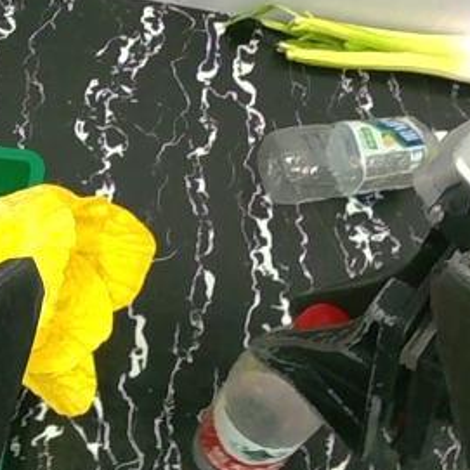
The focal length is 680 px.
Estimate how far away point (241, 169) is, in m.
0.670
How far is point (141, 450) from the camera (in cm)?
51.1
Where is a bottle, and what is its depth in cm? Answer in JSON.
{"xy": [309, 163], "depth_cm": 61.8}
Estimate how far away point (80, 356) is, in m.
0.457
